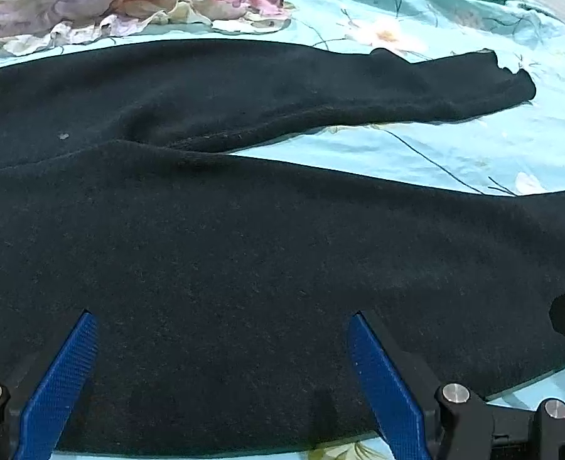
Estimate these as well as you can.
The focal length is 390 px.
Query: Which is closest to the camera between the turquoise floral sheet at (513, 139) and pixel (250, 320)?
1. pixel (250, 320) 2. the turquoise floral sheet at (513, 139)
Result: 1
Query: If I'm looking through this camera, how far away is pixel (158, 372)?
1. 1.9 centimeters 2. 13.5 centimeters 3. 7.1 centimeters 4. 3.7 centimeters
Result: 2
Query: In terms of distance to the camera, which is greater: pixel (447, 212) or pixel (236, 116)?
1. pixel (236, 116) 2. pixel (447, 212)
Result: 1
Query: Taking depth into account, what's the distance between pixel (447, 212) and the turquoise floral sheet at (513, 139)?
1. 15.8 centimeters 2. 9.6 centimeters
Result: 1
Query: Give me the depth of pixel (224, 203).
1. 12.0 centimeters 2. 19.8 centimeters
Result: 2
